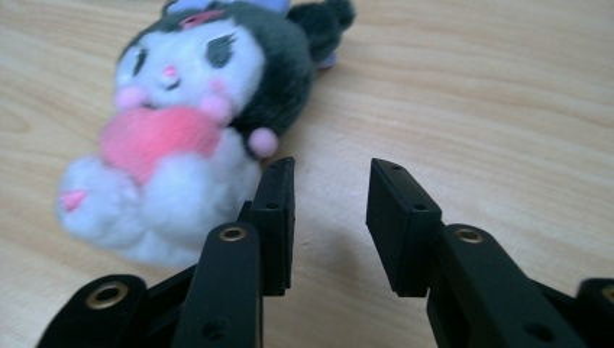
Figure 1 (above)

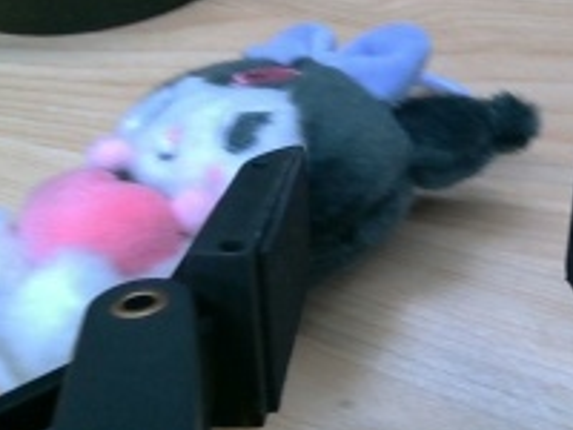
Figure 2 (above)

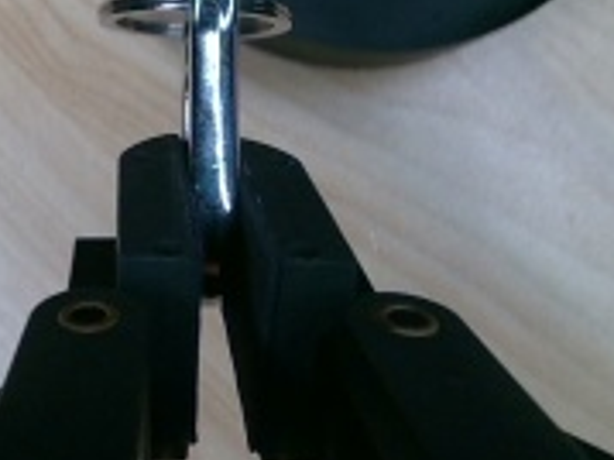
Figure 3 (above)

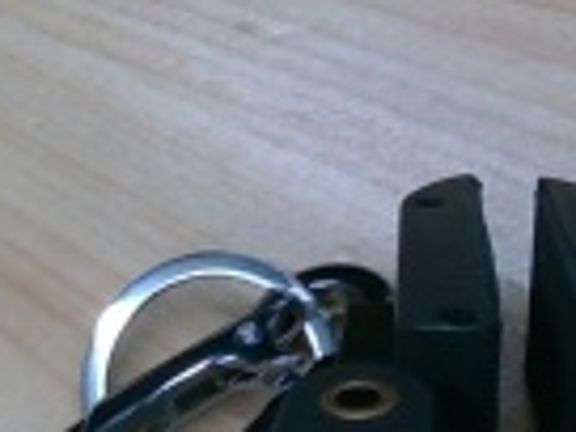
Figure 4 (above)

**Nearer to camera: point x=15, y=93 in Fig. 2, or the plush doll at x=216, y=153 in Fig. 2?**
the plush doll at x=216, y=153 in Fig. 2

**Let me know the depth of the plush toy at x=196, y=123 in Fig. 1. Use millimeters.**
about 89 mm

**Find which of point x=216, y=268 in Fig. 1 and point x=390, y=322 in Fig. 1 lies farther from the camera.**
point x=390, y=322 in Fig. 1

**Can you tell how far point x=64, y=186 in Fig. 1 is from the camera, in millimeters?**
about 82 mm

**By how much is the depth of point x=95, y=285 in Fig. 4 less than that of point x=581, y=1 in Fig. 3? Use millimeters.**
118 mm

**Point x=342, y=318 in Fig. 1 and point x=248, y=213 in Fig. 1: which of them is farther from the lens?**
point x=342, y=318 in Fig. 1

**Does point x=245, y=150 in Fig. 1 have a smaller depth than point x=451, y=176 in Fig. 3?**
yes

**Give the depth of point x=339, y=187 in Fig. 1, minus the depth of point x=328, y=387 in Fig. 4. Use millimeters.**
61 mm

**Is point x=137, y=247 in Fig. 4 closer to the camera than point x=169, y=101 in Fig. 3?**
yes

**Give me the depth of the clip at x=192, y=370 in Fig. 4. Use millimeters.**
about 91 mm

